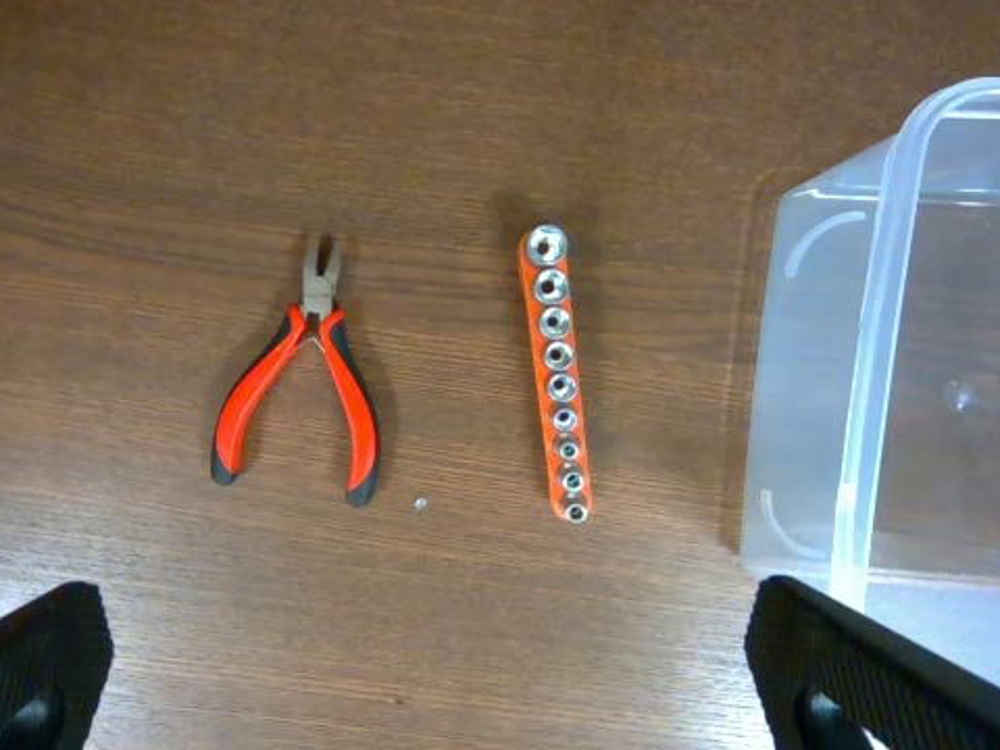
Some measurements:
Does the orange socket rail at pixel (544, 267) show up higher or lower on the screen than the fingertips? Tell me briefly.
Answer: In the picture, the orange socket rail at pixel (544, 267) appears higher than the fingertips.
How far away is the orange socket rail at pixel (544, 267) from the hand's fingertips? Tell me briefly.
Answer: About 0.192 meters straight-line.
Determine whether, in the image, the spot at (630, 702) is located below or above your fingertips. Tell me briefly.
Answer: The spot at (630, 702) appears below the fingertips in the image.
